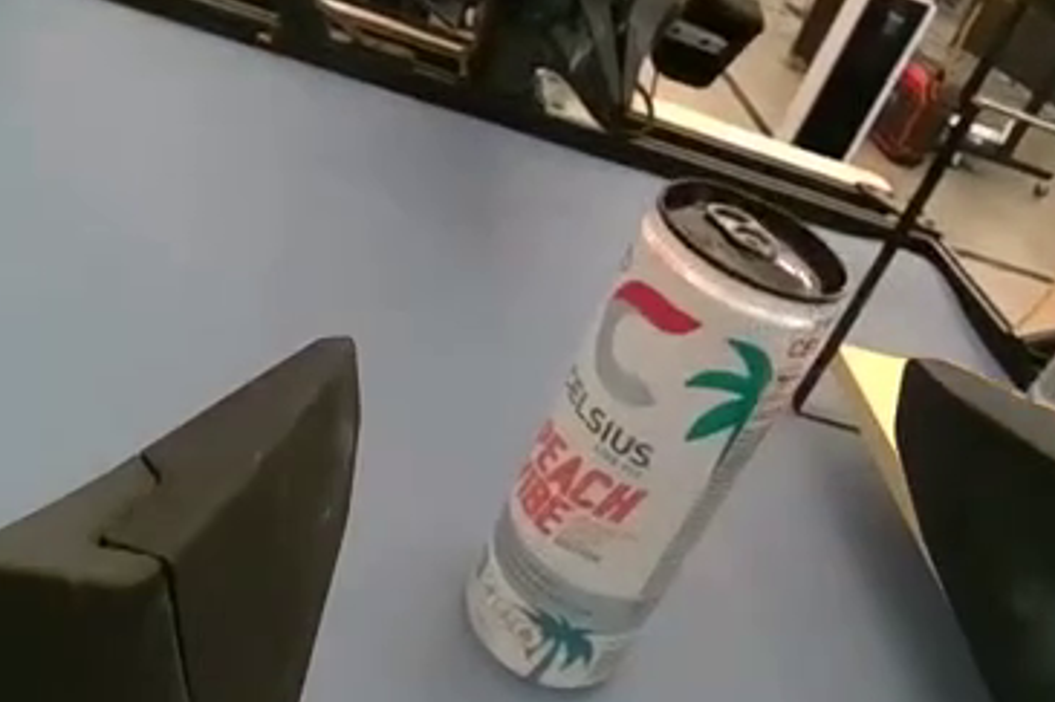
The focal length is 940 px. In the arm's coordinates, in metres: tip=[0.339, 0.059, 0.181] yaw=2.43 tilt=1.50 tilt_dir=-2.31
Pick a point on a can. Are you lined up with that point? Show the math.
Can: at (640, 431)
Where the gripper would land if lowered straight down: below the picture
Offset right in the picture: about 0.037 m
Offset up in the picture: about 0.109 m
Picture right, in the arm's axes = (cos(yaw), sin(yaw)) = (cos(2.43), sin(2.43)) = (-0.757, 0.653)
Picture up, in the arm's axes = (-sin(yaw), cos(yaw)) = (-0.653, -0.757)
Move = offset right * picture right + offset up * picture up = 0.037 * (-0.757, 0.653) + 0.109 * (-0.653, -0.757) = (-0.099, -0.058) m
Goal = tip + move = (0.339, 0.059) + (-0.099, -0.058) = (0.240, 0.001) m
Length of the move = sqrt((-0.099)^2 + (-0.058)^2) = 0.115 m
Lined up (within 0.02 m)? 0.115 >= 0.02, so no
